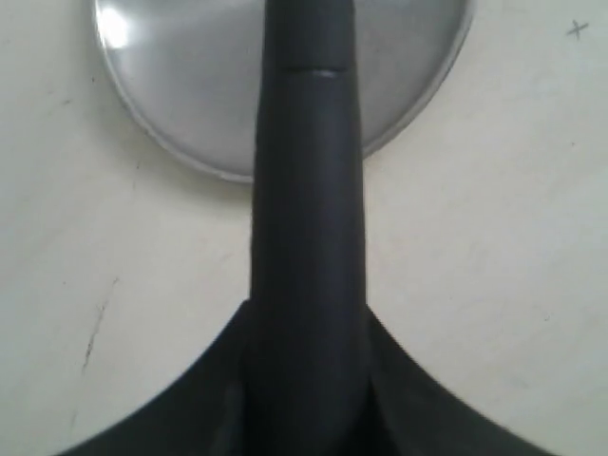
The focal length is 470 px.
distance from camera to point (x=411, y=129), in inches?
Around 9.4 in.
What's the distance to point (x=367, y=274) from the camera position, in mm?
Around 250 mm.
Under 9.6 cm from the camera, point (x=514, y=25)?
No.
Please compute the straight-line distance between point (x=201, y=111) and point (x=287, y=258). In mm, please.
Around 211 mm.
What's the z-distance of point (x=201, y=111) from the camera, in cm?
Around 26.5 cm.
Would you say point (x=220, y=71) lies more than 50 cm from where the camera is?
No.
